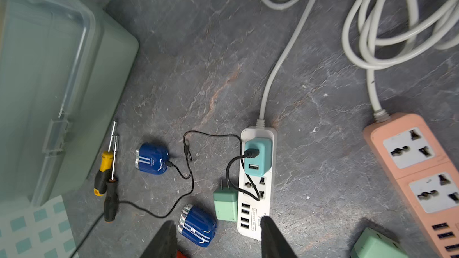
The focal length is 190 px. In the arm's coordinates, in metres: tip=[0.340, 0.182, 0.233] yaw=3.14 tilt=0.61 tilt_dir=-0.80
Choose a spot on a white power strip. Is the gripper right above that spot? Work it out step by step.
White power strip: pixel (253, 209)
Spot straight below the gripper: (279, 158)
Error right in the picture ≈ -0.033 m
Error up in the picture ≈ -0.072 m
Picture right, in the arm's axes = (cos(yaw), sin(yaw)) = (cos(3.14), sin(3.14)) = (-1.000, 0.002)
Picture up, in the arm's axes = (-sin(yaw), cos(yaw)) = (-0.002, -1.000)
Move = error right × picture right + error up × picture up = -0.033 × (-1.000, 0.002) + (-0.072) × (-0.002, -1.000) = (0.033, 0.072) m
Goal = tip + move = (0.340, 0.182) + (0.033, 0.072) = (0.373, 0.254) m
Distance to move = √(0.033² + 0.072²) = 0.079 m
Lined up (within 0.02 m)? 0.079 ≥ 0.02, so no
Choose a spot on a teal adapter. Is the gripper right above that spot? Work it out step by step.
Teal adapter: pixel (257, 165)
Spot straight below the gripper: (279, 158)
Error right in the picture ≈ -0.016 m
Error up in the picture ≈ 0.004 m
Picture right, in the arm's axes = (cos(yaw), sin(yaw)) = (cos(3.14), sin(3.14)) = (-1.000, 0.002)
Picture up, in the arm's axes = (-sin(yaw), cos(yaw)) = (-0.002, -1.000)
Move = error right × picture right + error up × picture up = -0.016 × (-1.000, 0.002) + 0.004 × (-0.002, -1.000) = (0.016, -0.004) m
Goal = tip + move = (0.340, 0.182) + (0.016, -0.004) = (0.356, 0.178) m
Distance to move = √(0.016² + (-0.004)²) = 0.016 m
Lined up (within 0.02 m)? 0.016 < 0.02, so yes
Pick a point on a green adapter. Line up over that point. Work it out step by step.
Green adapter: pixel (379, 256)
Spot straight below the gripper: (279, 158)
Error right in the picture ≈ 0.120 m
Error up in the picture ≈ -0.098 m
Picture right, in the arm's axes = (cos(yaw), sin(yaw)) = (cos(3.14), sin(3.14)) = (-1.000, 0.002)
Picture up, in the arm's axes = (-sin(yaw), cos(yaw)) = (-0.002, -1.000)
Move = error right × picture right + error up × picture up = 0.120 × (-1.000, 0.002) + (-0.098) × (-0.002, -1.000) = (-0.120, 0.098) m
Goal = tip + move = (0.340, 0.182) + (-0.120, 0.098) = (0.220, 0.280) m
Distance to move = √((-0.120)² + 0.098²) = 0.155 m
Lined up already (within 0.02 m)? 0.155 ≥ 0.02, so no
